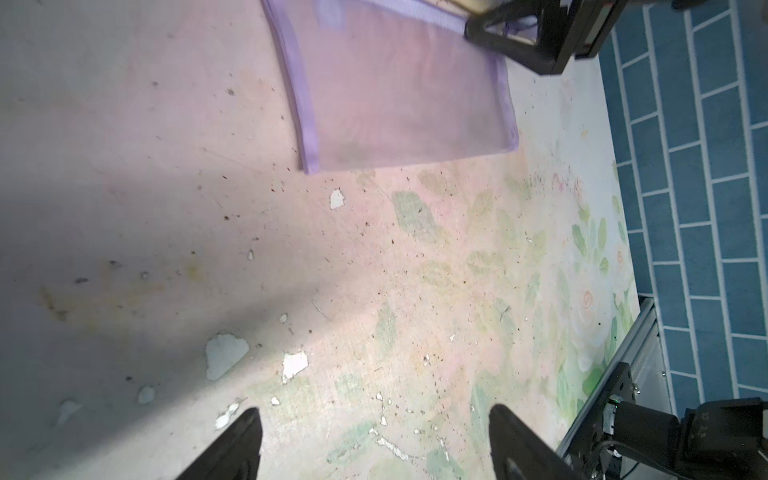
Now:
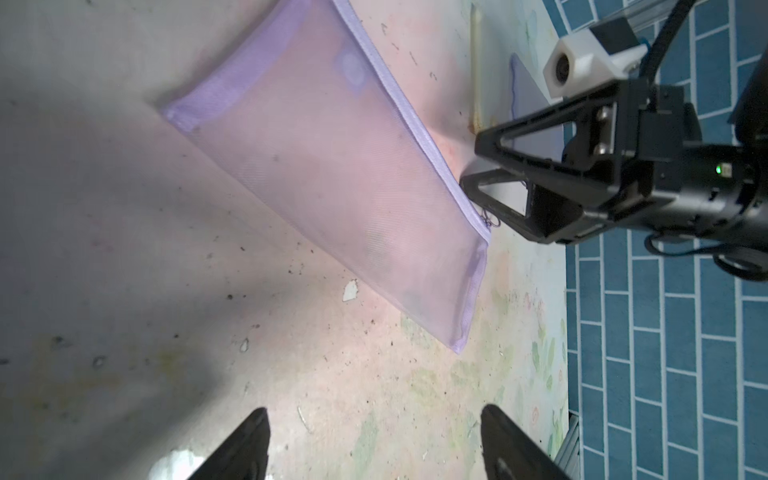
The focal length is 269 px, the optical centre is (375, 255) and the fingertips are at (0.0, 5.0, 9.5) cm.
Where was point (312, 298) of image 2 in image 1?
[300, 210]
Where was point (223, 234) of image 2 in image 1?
[204, 168]
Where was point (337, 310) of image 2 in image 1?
[328, 218]
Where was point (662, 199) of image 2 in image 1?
out of view
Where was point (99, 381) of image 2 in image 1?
[149, 289]
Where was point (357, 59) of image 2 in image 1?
out of view
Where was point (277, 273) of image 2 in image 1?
[261, 192]
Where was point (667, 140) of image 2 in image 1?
out of view
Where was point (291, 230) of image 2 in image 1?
[264, 154]
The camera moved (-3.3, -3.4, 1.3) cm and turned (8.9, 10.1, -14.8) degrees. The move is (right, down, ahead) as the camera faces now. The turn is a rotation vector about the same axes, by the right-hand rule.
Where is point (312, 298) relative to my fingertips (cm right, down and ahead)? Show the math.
Match in image 1: (300, 210)
Lens distortion: small, but non-square pixels can throw off triangulation
Depth ~ 13.3 cm
Right of the camera = (x - centre x) * depth / focal length = (312 - 375) * 13.3 / 269 = -3.1 cm
Down from the camera = (y - centre y) * depth / focal length = (298 - 255) * 13.3 / 269 = 2.1 cm
Offset = (right, down, depth) - fingertips = (-3.1, 2.1, 13.3) - (0.0, 5.0, 9.5) = (-3.1, -2.9, 3.8) cm
Between the fingers? no
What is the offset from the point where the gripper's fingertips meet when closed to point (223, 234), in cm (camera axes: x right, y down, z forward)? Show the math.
Match in image 1: (204, 168)
Lens distortion: small
Without the rotation = (204, 168) rotated by (-8.9, -10.1, 14.8) degrees = (167, 154)
Shift in y = 154 - 234 = -80 px
Pixels from centre = 154 - 255 = -101 px
Depth = (focal length * move down - pixels from centre * move ahead) / shift = (269 * (-3.4) - (-101) * 1.3) / (-80) = (-914.6 - (-131.3)) / (-80) = -783.3 / (-80) = 9.8 cm
Right of the camera = (x - centre x) * depth / focal length = (223 - 375) * 9.8 / 269 = -5.5 cm
Down from the camera = (y - centre y) * depth / focal length = (234 - 255) * 9.8 / 269 = -0.8 cm
Offset = (right, down, depth) - fingertips = (-5.5, -0.8, 9.8) - (0.0, 5.0, 9.5) = (-5.5, -5.8, 0.3) cm
Between the fingers? no
